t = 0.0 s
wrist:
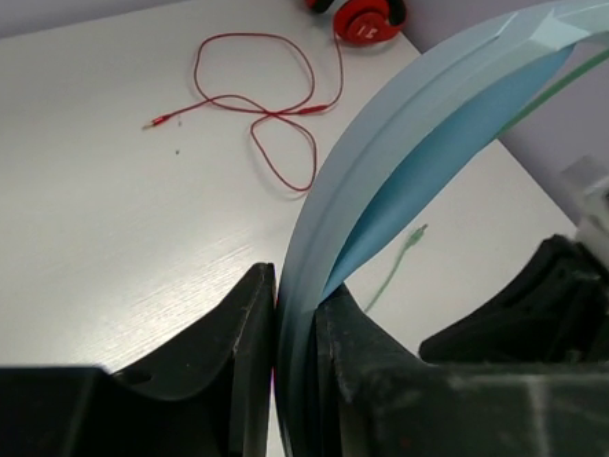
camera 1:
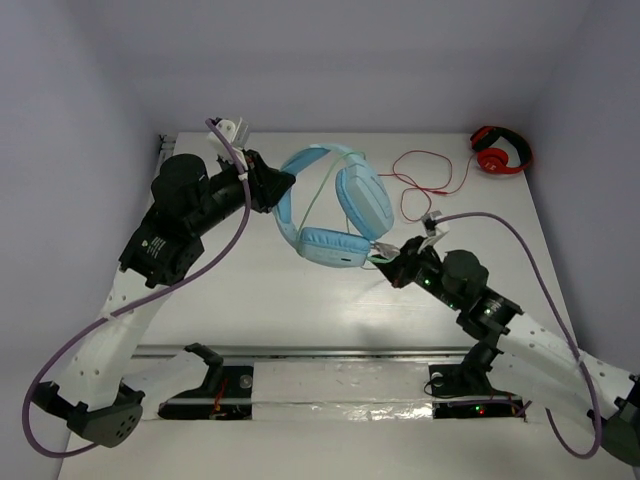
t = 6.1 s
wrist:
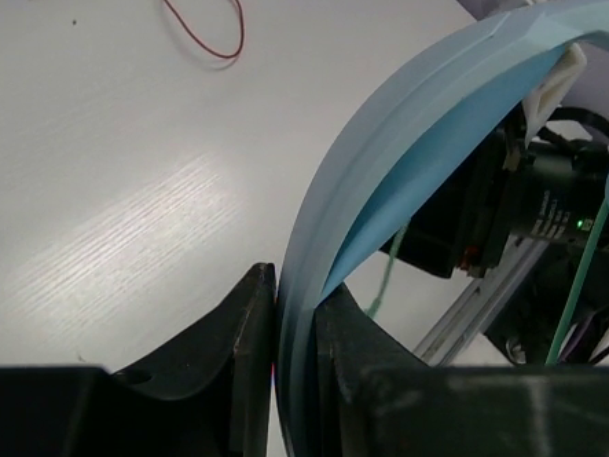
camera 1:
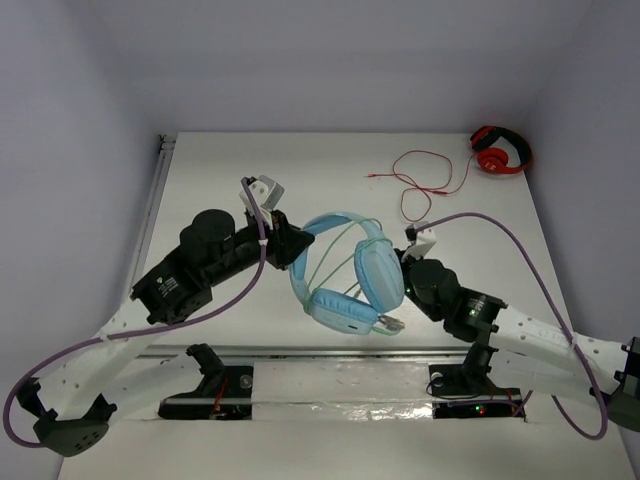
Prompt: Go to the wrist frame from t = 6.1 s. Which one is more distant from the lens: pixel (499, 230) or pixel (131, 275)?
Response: It would be pixel (131, 275).

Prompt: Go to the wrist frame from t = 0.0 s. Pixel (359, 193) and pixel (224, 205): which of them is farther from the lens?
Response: Farther: pixel (224, 205)

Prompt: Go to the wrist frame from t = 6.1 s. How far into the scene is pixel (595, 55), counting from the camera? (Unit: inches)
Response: It's 27.1 inches away.

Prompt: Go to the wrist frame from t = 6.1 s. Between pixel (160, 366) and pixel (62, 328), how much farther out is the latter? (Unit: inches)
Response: Depth difference is 13.6 inches.

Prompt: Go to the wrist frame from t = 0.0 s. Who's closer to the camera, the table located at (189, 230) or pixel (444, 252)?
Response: Closer: the table located at (189, 230)

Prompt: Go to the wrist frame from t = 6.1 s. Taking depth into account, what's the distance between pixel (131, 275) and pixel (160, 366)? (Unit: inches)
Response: That's roughly 15.7 inches.

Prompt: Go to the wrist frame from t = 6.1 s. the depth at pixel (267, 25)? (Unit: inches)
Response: About 24.4 inches.

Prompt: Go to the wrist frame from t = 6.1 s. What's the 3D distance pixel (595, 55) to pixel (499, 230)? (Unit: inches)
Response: Close to 20.9 inches.

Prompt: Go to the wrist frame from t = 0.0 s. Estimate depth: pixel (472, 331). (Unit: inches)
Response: Roughly 14.5 inches.

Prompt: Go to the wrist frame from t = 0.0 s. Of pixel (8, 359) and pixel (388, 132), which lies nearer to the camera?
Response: I'd say pixel (388, 132).

